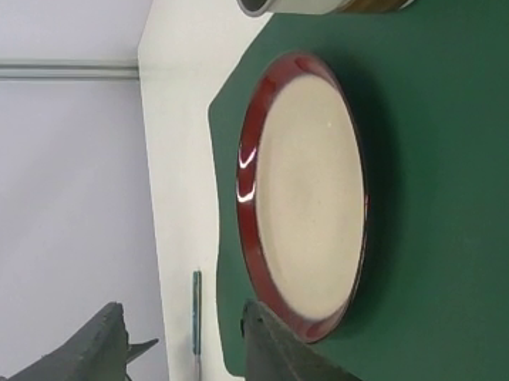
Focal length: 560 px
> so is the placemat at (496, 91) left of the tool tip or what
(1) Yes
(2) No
(2) No
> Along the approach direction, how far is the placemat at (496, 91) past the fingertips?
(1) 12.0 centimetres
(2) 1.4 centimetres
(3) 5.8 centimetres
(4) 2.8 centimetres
(1) 12.0 centimetres
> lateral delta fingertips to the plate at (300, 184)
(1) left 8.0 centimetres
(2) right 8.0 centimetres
(2) right 8.0 centimetres
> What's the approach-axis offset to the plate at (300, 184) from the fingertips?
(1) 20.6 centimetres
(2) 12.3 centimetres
(1) 20.6 centimetres
